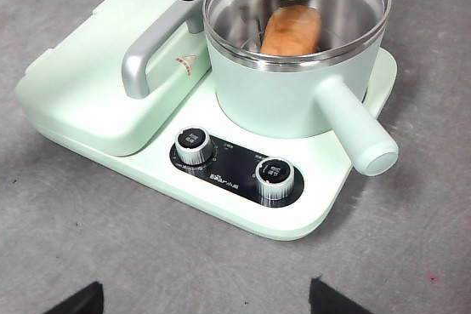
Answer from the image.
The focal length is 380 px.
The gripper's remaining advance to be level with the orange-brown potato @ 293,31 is 0.247 m.
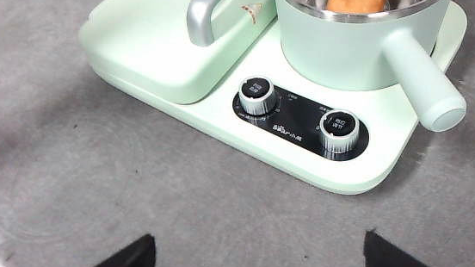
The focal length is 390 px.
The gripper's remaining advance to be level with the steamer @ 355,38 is 0.218 m.
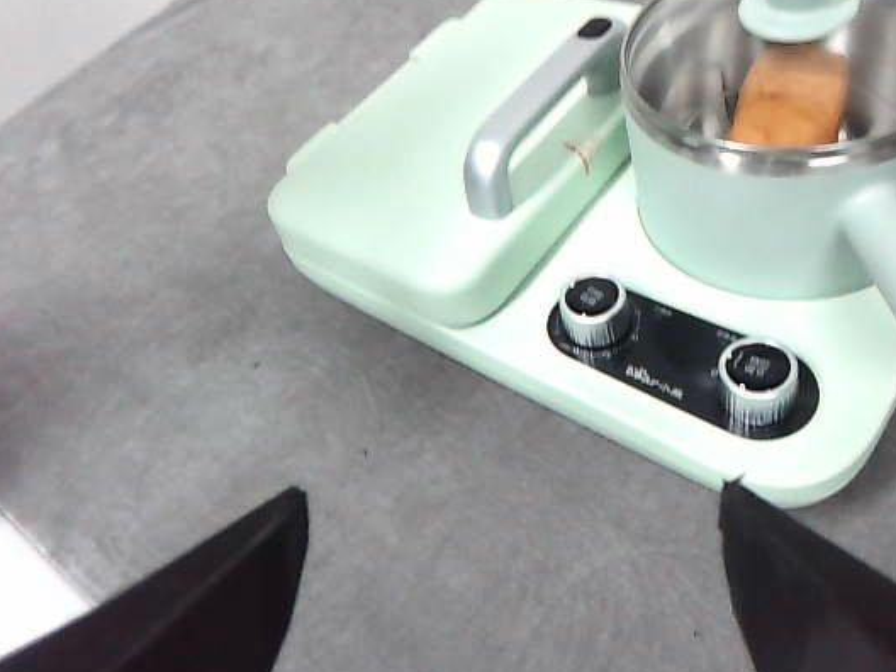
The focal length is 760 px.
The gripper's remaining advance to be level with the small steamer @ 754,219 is 0.223 m.
